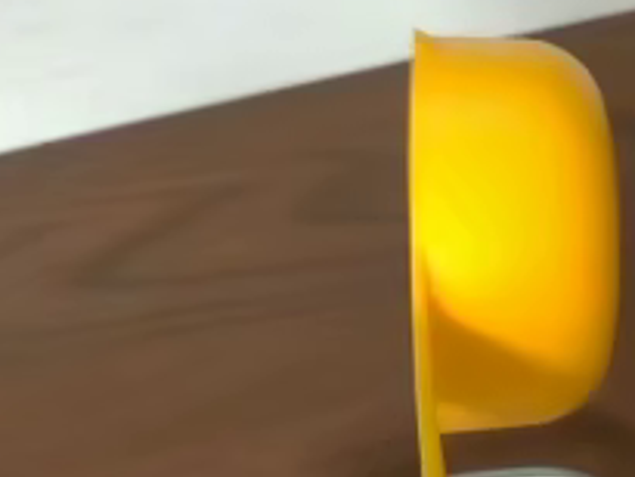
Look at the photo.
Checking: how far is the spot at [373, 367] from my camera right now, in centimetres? I'd say 50.7 centimetres.
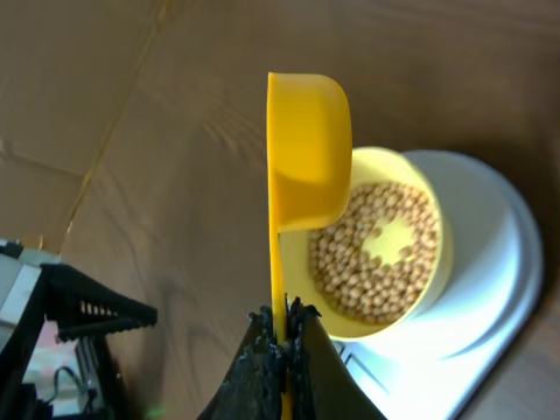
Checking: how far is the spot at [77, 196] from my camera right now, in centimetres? I'd say 90.4 centimetres.
